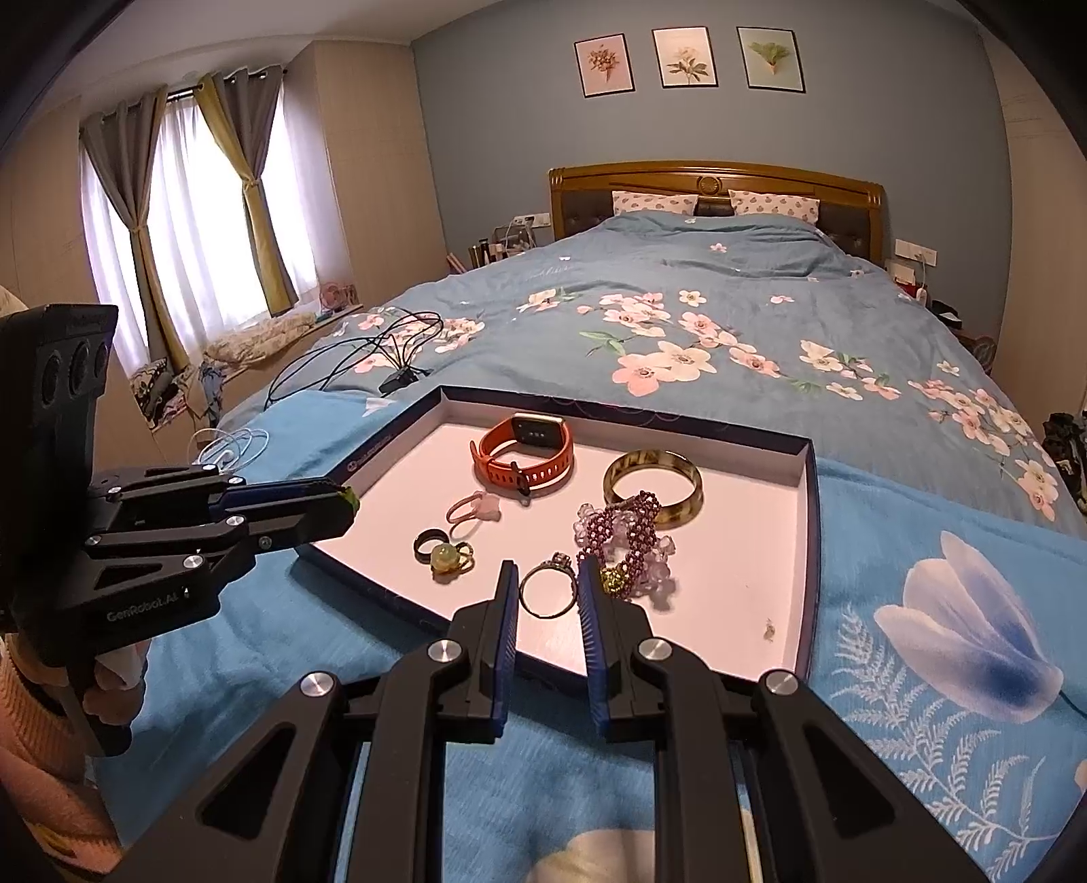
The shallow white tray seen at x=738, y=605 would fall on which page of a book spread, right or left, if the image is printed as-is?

Right

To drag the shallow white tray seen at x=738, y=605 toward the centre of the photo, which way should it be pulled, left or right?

Left

